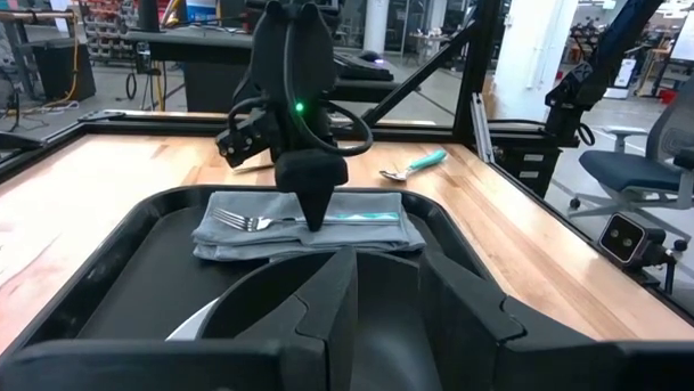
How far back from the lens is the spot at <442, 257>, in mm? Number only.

99

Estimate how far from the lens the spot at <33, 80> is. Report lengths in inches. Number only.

140.0

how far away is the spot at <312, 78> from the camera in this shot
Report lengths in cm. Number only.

28.7

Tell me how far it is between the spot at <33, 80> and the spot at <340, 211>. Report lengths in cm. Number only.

444.9

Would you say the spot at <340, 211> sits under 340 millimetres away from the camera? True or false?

False

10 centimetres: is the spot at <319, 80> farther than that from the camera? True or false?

True

